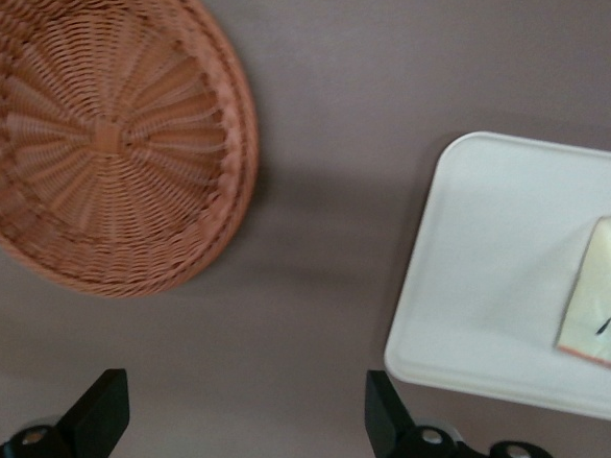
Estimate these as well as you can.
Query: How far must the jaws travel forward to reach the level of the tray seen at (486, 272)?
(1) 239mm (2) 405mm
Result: 1
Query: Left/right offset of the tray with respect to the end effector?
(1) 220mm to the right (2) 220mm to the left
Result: 1
